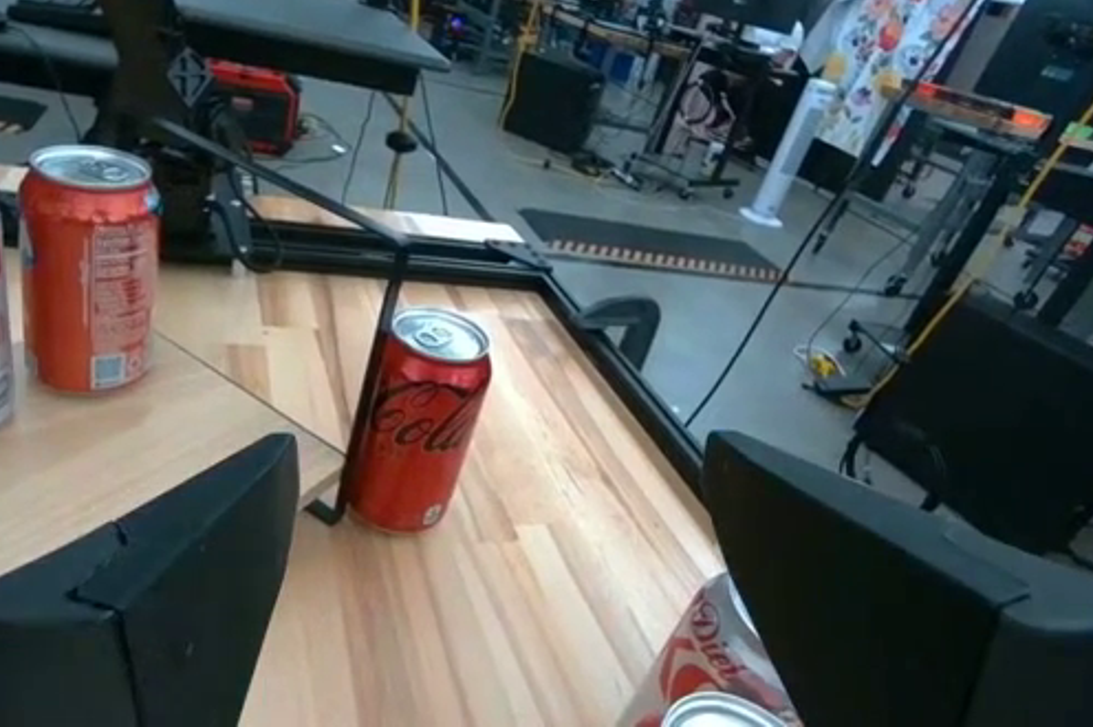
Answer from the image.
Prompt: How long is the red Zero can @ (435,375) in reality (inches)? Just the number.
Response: 5.1

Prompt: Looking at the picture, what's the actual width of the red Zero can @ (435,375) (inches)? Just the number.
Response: 2.1

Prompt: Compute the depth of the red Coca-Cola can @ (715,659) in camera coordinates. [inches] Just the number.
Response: 10.2

